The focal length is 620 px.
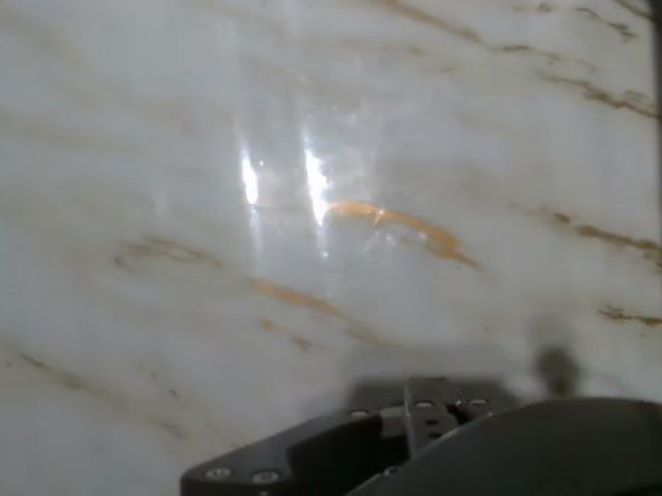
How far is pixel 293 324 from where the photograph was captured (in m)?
0.414

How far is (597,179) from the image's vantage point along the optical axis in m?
0.416

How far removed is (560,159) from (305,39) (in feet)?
0.617

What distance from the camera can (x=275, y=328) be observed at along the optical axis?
1.359 ft

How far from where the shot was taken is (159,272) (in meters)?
0.416

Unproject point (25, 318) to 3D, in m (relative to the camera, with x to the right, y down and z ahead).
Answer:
(-0.204, 0.048, 0.416)

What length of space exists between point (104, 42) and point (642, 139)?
36.5 centimetres

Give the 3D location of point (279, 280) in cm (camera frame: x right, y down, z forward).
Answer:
(-3.5, 2.2, 41.6)

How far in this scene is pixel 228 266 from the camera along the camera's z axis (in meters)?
0.416

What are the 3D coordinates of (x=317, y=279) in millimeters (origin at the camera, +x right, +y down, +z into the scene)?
(-9, 21, 416)

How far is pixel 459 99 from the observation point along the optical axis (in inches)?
16.48

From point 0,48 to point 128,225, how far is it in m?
0.150

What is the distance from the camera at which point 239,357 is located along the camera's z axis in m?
0.413

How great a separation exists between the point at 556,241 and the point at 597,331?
0.064 meters

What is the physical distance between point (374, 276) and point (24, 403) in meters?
0.248

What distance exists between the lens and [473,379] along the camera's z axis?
0.413 metres

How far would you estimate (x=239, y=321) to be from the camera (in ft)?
1.360

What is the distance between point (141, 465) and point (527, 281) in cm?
28.2
